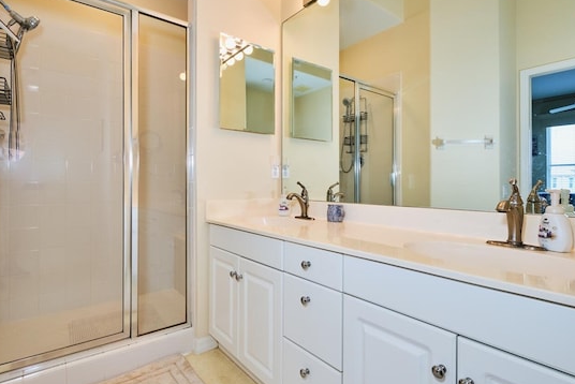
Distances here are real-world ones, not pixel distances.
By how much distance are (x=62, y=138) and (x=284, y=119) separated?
1.64 metres

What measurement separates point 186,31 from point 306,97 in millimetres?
889

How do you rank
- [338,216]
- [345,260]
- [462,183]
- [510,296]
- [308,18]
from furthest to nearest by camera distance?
1. [308,18]
2. [338,216]
3. [462,183]
4. [345,260]
5. [510,296]

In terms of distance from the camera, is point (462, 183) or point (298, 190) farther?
point (298, 190)

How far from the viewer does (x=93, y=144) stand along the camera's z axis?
218 centimetres

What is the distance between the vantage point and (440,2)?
1459mm

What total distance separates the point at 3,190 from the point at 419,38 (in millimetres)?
2688

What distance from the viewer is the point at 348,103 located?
1.84 m

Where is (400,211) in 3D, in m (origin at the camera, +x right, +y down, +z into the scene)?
(0.58, 0.10, 1.51)

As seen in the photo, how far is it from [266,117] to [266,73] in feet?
1.06

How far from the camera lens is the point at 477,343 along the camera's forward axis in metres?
0.69

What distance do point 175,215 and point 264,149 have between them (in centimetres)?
76

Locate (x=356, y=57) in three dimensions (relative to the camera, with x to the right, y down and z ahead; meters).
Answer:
(0.41, -0.81, 1.77)

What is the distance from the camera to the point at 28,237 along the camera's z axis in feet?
6.58

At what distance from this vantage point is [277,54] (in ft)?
7.20

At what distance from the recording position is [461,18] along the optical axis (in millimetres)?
1379

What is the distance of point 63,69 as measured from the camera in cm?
211

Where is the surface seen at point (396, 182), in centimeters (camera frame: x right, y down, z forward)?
(58, -5, 157)

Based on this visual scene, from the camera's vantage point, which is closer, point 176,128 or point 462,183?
point 462,183

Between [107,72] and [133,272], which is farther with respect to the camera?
[107,72]

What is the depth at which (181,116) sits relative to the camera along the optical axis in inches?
75.9

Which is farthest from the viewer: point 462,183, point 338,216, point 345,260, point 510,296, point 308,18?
point 308,18

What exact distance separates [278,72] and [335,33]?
491 millimetres
